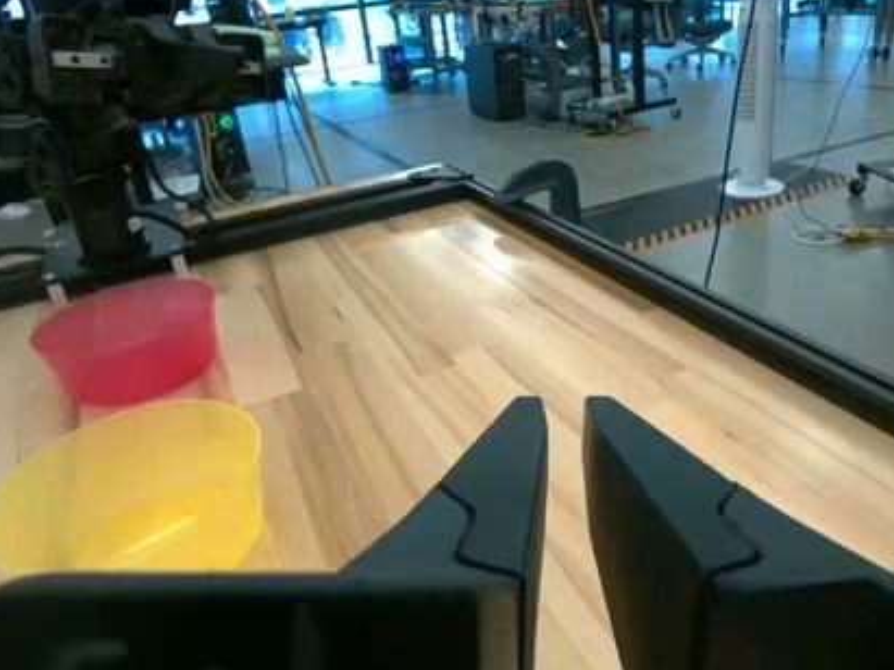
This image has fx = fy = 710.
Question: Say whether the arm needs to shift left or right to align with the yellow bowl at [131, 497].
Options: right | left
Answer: left

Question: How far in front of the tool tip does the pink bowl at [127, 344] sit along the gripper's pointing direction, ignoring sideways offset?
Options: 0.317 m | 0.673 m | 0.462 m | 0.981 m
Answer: 0.317 m

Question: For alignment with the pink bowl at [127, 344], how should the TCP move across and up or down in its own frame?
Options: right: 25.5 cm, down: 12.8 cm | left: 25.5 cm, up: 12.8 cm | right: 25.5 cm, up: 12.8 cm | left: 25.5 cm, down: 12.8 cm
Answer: left: 25.5 cm, down: 12.8 cm

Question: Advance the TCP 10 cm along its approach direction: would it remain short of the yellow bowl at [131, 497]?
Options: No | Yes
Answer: Yes

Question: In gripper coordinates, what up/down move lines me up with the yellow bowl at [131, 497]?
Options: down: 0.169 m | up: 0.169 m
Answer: down: 0.169 m

